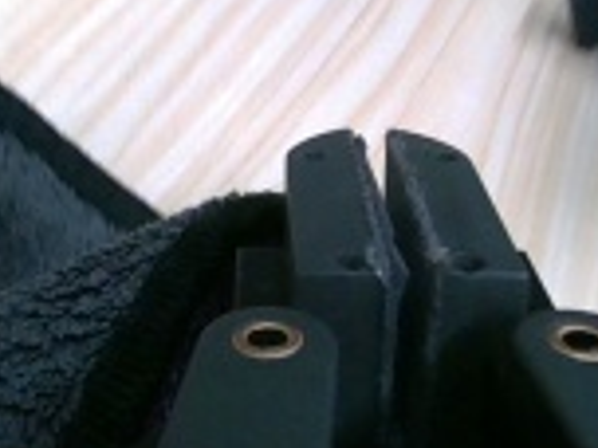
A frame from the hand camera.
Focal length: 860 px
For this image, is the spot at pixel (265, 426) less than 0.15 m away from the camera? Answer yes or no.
yes
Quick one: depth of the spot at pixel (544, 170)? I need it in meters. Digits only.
0.213
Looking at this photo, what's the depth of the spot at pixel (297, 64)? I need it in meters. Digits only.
0.201
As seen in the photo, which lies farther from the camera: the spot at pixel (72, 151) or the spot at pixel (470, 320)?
spot at pixel (72, 151)
